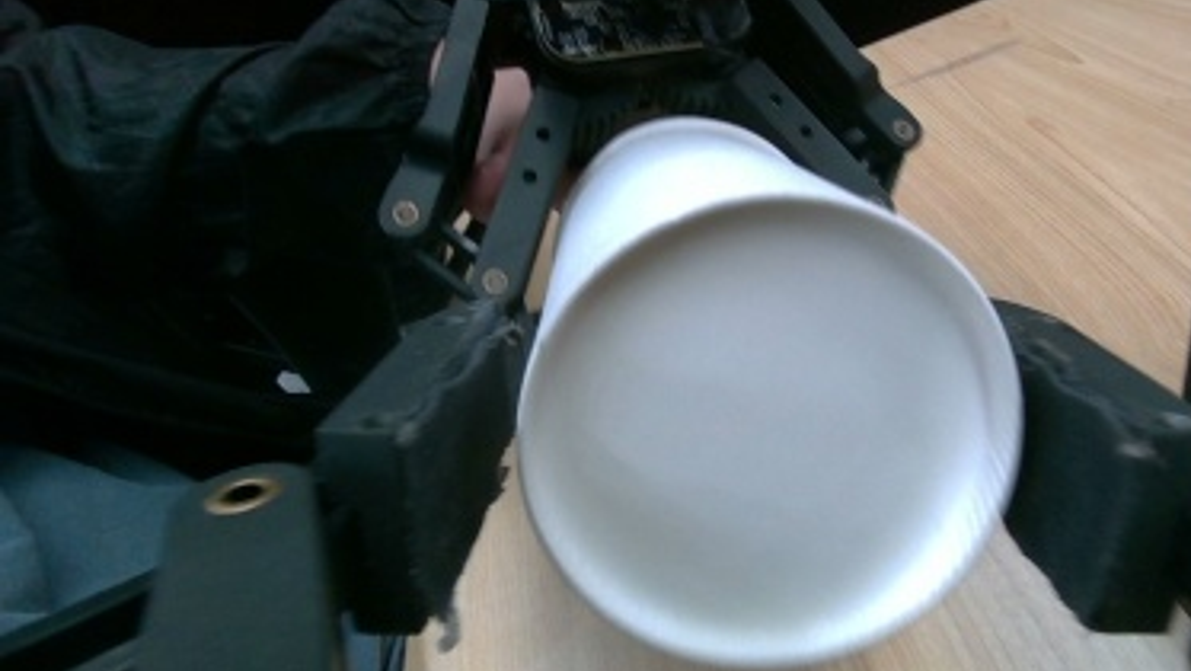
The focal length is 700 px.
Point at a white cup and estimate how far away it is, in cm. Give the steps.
Pixel: (767, 413)
Edges: (629, 631), (870, 206)
Apparent size = √((870 - 629)² + (631 - 206)²) = 489 px
Real size ≈ 5.2 cm
Distance from the camera = focal length · real size / apparent size = 700 · 5.2 / 489 = 7.4 cm
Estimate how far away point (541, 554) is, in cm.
26.5
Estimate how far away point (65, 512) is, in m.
0.244
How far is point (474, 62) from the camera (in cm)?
16.4
